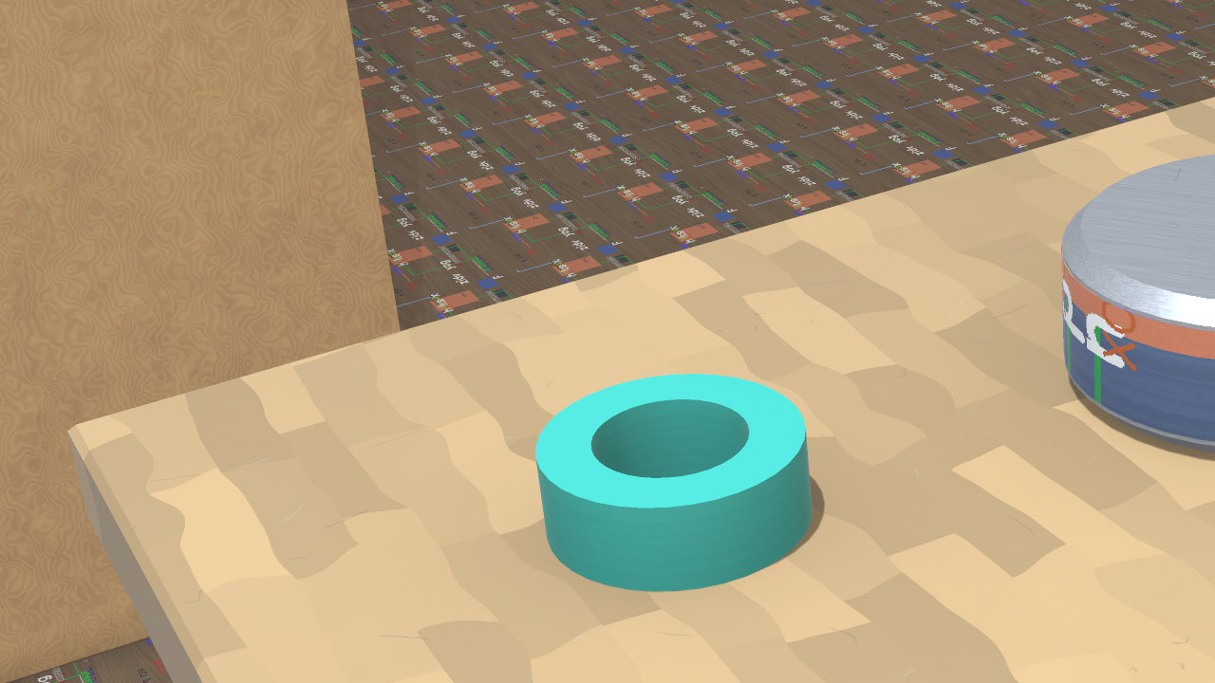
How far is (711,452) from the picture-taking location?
0.491 meters

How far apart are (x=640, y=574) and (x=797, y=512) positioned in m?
0.034

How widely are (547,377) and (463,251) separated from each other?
236.7cm

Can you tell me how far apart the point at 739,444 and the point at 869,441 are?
0.034 metres

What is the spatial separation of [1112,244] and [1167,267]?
16 millimetres

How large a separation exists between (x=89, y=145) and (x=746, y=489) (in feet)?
5.297

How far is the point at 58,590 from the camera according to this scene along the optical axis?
213.1 centimetres

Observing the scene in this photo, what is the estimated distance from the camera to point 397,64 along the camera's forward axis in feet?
11.625

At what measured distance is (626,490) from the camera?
17.97 inches

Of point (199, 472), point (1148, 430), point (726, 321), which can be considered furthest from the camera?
point (726, 321)

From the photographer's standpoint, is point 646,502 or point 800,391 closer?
point 646,502

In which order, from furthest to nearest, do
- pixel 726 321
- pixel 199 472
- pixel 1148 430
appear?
1. pixel 726 321
2. pixel 199 472
3. pixel 1148 430

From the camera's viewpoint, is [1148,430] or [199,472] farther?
[199,472]

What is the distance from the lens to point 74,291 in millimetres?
2030

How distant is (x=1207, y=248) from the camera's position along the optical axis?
0.488 meters

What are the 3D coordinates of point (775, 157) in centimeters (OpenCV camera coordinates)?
(21.8, -23.9, 306.4)

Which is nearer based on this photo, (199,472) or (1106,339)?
(1106,339)

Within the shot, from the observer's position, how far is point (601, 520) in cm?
45.5

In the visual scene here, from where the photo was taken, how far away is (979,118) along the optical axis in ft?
10.207

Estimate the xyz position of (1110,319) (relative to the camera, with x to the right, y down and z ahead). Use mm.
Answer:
(103, -5, 483)

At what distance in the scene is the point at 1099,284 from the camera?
0.485 m

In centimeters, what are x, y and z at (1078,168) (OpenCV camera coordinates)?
(12.4, -4.5, 61.9)

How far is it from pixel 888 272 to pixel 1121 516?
0.126m
